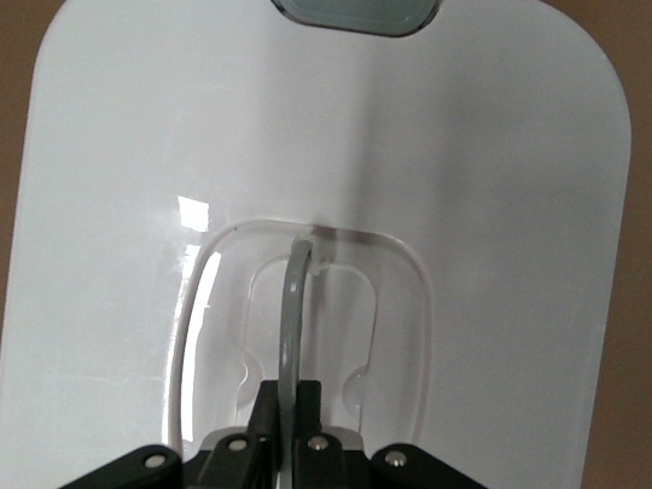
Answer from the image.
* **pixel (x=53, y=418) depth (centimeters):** 20.7
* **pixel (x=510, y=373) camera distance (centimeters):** 22.2
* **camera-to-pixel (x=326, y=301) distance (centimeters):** 21.4
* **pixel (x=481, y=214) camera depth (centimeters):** 21.6
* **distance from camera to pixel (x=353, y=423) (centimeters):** 21.7
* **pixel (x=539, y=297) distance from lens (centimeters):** 22.1
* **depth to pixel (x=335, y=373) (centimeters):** 21.6
